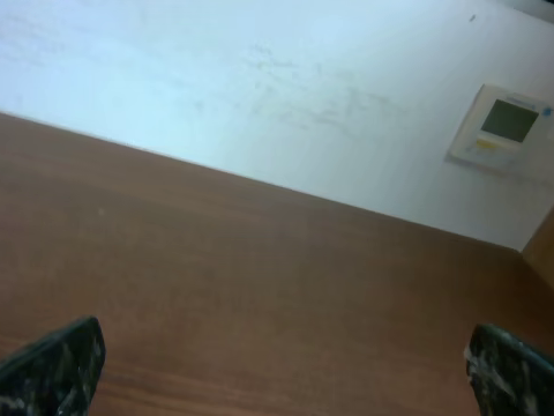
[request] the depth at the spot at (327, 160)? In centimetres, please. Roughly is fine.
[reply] 63
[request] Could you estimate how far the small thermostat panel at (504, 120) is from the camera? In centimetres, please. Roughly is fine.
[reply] 59
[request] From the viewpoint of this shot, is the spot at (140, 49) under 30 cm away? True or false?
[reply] False.
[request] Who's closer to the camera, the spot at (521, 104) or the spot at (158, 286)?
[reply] spot at (158, 286)
